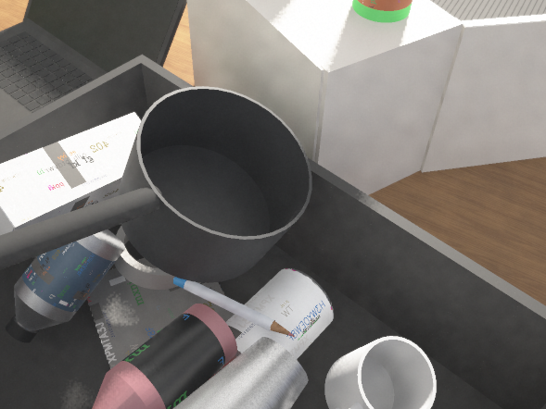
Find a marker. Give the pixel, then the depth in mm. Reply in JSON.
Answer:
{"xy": [232, 305], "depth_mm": 566}

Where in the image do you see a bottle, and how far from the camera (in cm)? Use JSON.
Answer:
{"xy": [158, 377], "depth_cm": 48.4}

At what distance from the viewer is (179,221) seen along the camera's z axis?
507mm

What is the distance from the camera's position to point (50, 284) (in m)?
0.606

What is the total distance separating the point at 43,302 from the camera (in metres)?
0.607

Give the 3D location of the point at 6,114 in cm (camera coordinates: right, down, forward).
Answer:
(-39.6, -13.4, 90.9)

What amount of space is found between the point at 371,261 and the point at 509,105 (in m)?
0.322

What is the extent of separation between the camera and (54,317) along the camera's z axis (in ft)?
2.021

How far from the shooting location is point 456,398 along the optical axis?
0.642 meters

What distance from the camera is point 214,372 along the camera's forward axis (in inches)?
20.66

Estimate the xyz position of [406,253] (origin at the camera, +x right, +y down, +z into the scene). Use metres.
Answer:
(0.133, 0.048, 0.597)

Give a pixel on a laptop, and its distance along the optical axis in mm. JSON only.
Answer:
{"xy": [62, 31], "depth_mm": 1018}

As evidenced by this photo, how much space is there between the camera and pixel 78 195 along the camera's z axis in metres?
0.611

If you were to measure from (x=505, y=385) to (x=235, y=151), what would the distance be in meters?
0.373

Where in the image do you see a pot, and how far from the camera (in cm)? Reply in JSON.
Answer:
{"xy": [197, 173], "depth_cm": 64.8}

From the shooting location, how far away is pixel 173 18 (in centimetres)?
88.8
